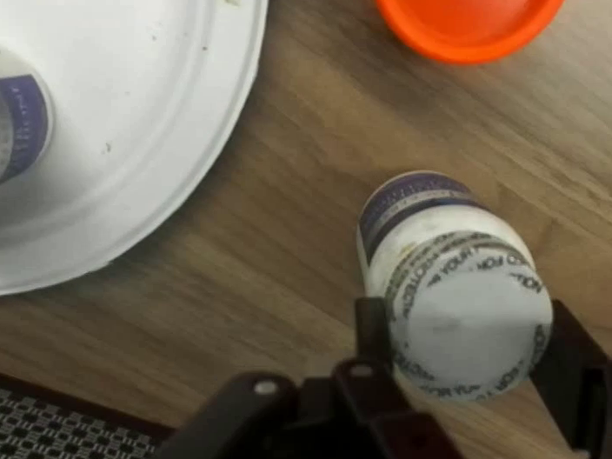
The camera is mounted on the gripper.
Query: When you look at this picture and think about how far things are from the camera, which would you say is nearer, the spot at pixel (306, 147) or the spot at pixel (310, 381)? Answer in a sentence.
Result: Of the spot at pixel (310, 381) and the spot at pixel (306, 147), the one nearer the lens is the spot at pixel (310, 381).
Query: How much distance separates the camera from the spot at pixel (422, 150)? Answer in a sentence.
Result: The camera sees the spot at pixel (422, 150) at a depth of 22.5 cm.
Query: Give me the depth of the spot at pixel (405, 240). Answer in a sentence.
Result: From the lens, the spot at pixel (405, 240) is about 16.1 cm away.
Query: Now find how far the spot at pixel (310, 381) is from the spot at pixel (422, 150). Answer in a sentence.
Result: Going straight from the spot at pixel (422, 150) to the spot at pixel (310, 381) covers 12.0 cm.
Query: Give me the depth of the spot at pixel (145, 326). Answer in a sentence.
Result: From the lens, the spot at pixel (145, 326) is about 24.5 cm away.
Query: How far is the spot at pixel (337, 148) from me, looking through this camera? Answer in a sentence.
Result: The spot at pixel (337, 148) lies at roughly 22.5 cm from the camera.
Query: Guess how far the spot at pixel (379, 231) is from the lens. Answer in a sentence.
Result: The estimated depth of the spot at pixel (379, 231) from the camera is 18.3 cm.
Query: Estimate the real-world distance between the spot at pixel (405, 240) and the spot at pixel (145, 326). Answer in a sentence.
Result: The spot at pixel (145, 326) lies at a distance from the spot at pixel (405, 240) of about 12.5 cm.
